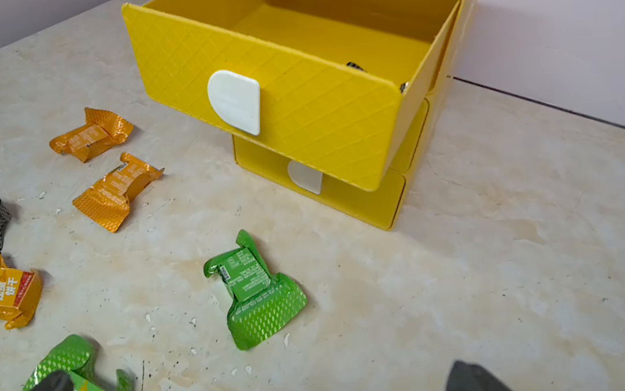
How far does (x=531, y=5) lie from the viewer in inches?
22.01

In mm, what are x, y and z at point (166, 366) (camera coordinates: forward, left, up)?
(301, 116, -125)

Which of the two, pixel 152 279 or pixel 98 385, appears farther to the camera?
pixel 152 279

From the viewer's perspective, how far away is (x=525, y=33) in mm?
581

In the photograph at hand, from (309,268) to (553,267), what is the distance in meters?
0.225

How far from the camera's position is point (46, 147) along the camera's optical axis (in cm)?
45.0

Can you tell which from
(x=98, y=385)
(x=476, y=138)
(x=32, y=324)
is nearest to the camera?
(x=98, y=385)

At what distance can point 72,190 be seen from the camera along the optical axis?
1.335 ft

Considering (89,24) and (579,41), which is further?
(89,24)

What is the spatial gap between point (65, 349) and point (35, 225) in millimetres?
154

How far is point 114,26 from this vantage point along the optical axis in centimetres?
67.6

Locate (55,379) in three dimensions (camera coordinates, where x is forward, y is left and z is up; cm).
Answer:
(8.5, 5.9, -3.9)

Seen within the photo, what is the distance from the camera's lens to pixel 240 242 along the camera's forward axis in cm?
36.2

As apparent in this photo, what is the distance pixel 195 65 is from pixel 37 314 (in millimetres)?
253

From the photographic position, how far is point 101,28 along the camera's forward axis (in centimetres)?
66.9

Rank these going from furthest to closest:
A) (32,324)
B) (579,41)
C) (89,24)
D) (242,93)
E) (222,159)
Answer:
(89,24) → (579,41) → (222,159) → (32,324) → (242,93)

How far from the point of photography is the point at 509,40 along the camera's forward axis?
596 mm

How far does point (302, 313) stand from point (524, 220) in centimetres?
25.3

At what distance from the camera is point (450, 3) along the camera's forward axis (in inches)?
10.66

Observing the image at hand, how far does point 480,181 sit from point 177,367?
14.26 inches

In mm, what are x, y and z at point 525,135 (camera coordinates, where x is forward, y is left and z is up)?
(525, -263, 73)

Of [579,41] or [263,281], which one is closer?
[263,281]

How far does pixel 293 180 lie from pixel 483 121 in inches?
11.12
